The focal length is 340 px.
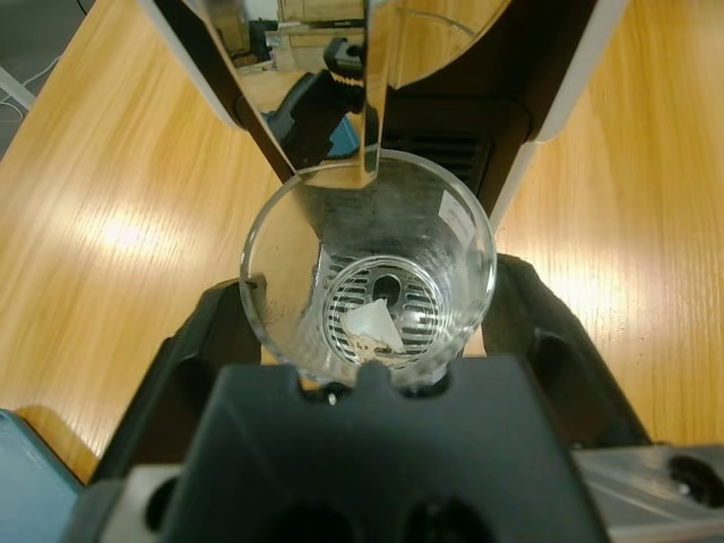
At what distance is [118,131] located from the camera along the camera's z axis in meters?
0.276

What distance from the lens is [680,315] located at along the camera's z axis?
179 mm

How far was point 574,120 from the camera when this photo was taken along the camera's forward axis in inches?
8.78

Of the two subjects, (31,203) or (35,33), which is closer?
(31,203)

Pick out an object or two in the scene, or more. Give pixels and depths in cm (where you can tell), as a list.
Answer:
- glass [368, 273]
- drip grate [384, 303]: 16.6 cm

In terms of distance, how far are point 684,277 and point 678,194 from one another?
54 millimetres

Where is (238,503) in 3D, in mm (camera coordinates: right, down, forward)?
(-16, 26, 42)

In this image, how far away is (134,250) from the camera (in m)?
0.238

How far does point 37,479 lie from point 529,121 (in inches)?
12.21

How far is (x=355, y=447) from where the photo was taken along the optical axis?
4.7 centimetres

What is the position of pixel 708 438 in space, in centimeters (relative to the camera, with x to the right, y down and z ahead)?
(16.8, 7.2, 16.1)

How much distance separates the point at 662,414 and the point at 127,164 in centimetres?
38.9

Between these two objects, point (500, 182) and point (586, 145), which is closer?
point (500, 182)

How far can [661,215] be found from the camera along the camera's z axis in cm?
19.7

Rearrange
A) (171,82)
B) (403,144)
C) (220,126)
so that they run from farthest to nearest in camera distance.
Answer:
(171,82) > (220,126) > (403,144)

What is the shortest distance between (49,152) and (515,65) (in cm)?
37.9

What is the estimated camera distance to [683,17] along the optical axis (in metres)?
0.237

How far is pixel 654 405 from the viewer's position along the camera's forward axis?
16.9 cm
